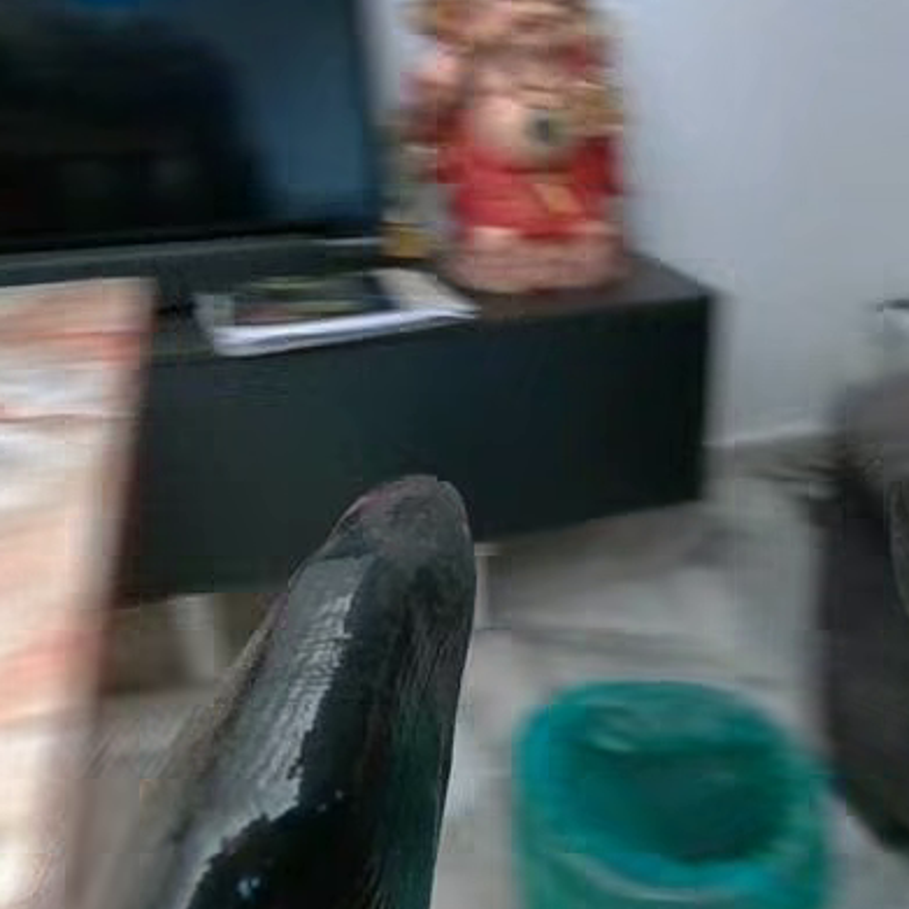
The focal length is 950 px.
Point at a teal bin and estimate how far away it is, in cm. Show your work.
Location: (668, 814)
Edges: (512, 840), (831, 840)
Size in the image = 831 - 512 = 319 px
Real size ≈ 30.2 cm
Distance = focal length * real size / size in the image = 950 * 30.2 / 319 = 89.9 cm
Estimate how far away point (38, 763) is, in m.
0.266
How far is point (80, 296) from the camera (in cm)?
75.2
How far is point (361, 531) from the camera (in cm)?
8.2
